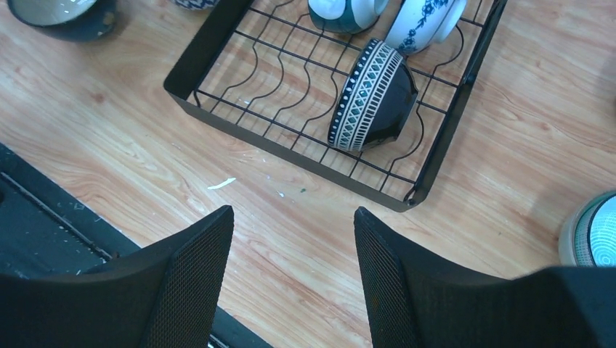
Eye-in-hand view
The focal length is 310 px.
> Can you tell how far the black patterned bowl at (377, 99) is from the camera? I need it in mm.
The depth is 263mm.
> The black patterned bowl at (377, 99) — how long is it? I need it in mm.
It's about 96mm long.
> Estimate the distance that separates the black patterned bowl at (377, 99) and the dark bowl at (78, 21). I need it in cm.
Around 36.3cm, point to point.
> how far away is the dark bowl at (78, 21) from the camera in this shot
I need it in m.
The camera is 0.365m from the dark bowl at (78, 21).
